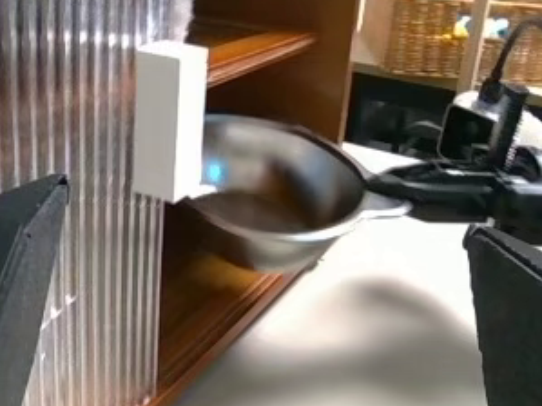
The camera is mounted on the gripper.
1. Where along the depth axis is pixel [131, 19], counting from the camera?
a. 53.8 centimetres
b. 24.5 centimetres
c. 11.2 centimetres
b
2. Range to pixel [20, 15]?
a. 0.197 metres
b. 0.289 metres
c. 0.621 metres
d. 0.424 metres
a
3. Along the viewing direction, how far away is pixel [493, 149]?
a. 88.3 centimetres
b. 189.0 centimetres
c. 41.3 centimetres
c
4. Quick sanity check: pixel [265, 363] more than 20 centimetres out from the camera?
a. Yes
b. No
a
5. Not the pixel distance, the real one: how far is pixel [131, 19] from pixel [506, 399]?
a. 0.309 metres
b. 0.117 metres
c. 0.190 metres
c
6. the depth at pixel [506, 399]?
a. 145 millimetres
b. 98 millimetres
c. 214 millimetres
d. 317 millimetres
b
